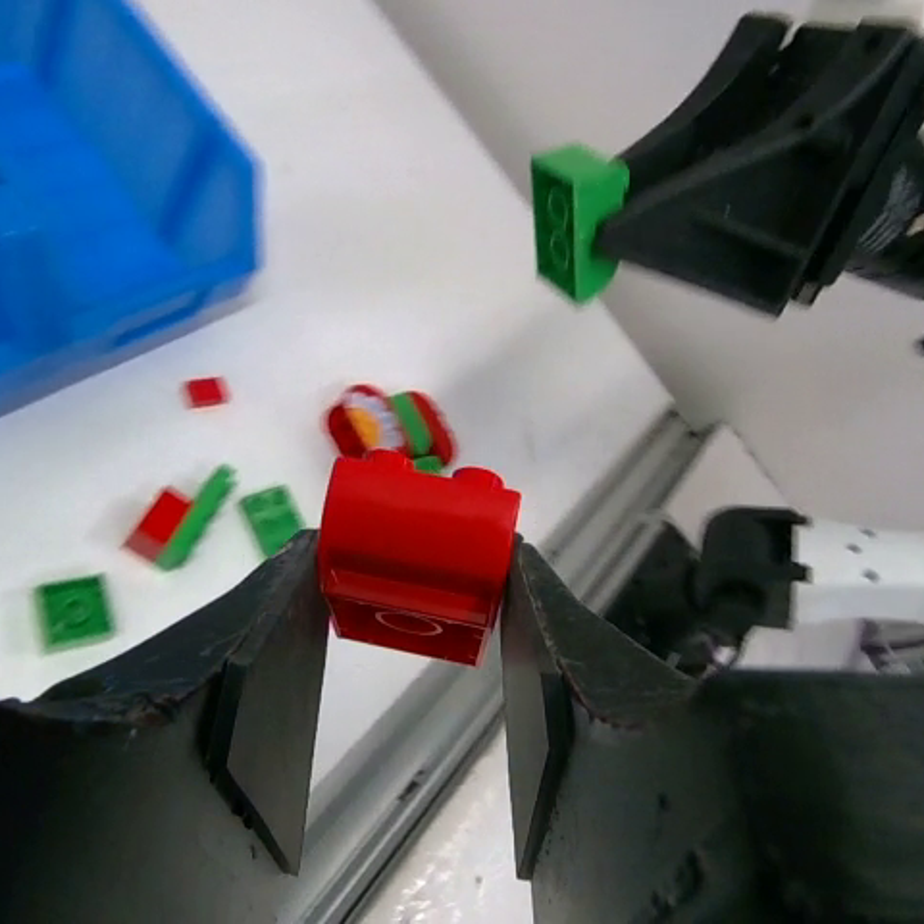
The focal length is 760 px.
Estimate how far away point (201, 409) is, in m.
0.49
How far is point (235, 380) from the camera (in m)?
0.51
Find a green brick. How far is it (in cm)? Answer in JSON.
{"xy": [580, 187], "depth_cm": 25.3}
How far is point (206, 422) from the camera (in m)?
0.49
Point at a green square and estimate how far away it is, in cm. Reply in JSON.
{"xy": [74, 611], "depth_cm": 38.0}
